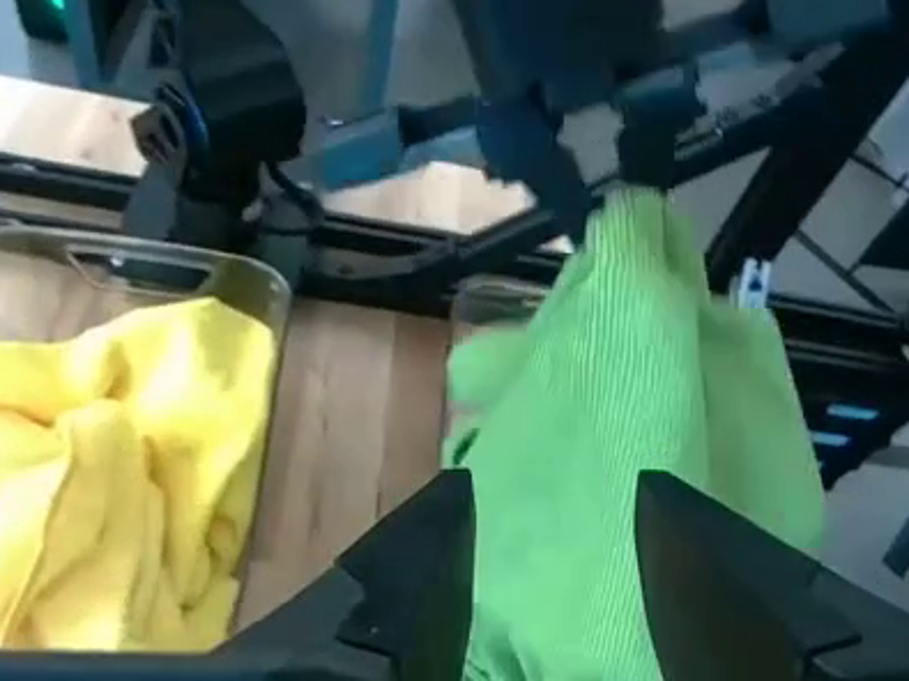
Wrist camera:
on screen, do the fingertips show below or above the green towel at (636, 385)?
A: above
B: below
B

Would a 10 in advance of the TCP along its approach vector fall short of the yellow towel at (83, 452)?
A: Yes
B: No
B

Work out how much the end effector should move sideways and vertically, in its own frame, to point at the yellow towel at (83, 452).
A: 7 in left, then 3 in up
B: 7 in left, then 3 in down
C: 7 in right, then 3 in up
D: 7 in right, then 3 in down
B

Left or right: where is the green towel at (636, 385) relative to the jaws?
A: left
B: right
B

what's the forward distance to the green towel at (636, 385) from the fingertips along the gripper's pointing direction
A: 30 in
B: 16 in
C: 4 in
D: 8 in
C

